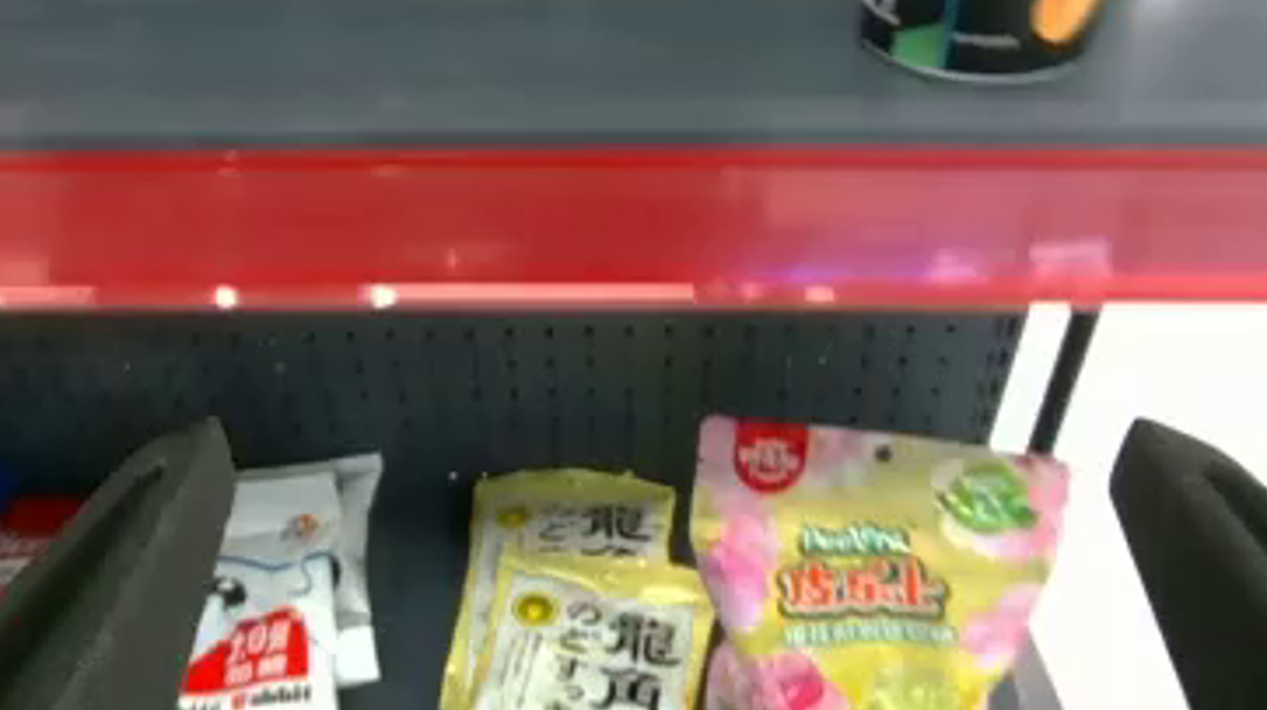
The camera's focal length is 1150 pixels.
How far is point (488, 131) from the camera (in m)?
0.291
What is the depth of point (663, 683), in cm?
65.8
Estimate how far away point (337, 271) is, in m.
0.300
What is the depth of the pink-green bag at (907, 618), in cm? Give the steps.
Real size ≈ 15.7 cm
Edges: (708, 588), (1026, 636)
Size in the image = √((1026 − 708)² + (636 − 588)²) = 322 px
Depth = focal length × real size ÷ size in the image = 1150 × 15.7 ÷ 322 = 56.1 cm
